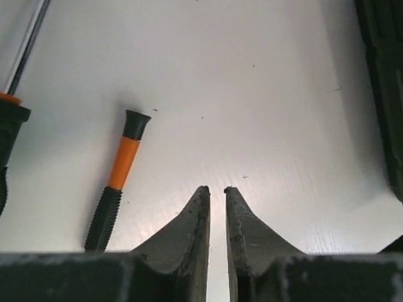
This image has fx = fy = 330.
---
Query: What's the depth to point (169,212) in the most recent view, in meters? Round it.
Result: 0.23 meters
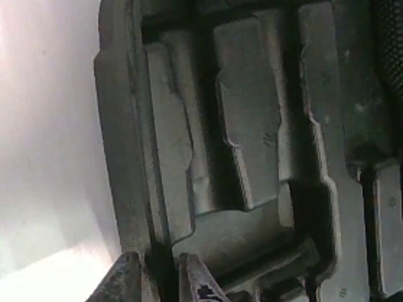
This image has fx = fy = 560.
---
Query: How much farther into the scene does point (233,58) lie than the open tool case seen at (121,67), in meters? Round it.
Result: 0.02 meters
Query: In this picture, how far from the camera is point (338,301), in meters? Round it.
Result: 0.19 meters
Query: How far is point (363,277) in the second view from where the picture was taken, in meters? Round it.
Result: 0.19 meters
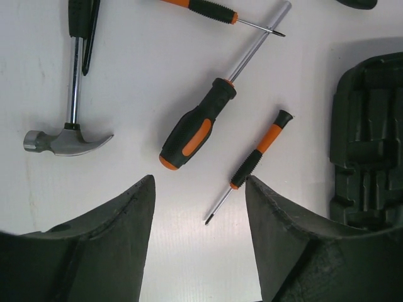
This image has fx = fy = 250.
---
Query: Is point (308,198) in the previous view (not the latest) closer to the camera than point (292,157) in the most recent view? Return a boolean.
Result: True
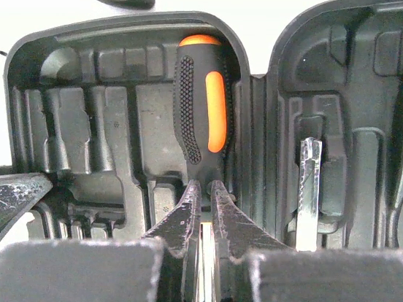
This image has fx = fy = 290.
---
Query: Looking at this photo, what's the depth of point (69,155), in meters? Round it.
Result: 0.17 meters
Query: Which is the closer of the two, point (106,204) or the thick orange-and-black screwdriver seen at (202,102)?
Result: The thick orange-and-black screwdriver seen at (202,102)
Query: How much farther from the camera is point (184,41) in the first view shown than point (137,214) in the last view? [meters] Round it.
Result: 0.06 meters
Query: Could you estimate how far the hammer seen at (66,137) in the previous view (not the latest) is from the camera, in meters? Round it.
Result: 0.22 meters
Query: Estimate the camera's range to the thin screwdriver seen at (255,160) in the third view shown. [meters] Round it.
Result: 0.25 meters
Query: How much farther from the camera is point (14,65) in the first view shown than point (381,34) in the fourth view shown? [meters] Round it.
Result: 0.06 meters
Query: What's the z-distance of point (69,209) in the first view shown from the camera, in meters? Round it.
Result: 0.21 meters
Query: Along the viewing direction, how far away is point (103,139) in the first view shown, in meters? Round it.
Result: 0.21 meters
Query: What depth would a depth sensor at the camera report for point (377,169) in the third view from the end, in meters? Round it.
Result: 0.19 meters
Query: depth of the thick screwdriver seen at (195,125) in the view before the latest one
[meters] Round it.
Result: 0.22 meters
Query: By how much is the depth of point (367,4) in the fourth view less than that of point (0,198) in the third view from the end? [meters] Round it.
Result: 0.03 meters
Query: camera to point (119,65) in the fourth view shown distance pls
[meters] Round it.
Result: 0.16 meters
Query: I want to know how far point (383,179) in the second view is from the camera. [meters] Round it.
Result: 0.19 meters
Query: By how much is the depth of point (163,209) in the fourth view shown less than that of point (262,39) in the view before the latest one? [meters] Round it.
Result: 0.09 meters
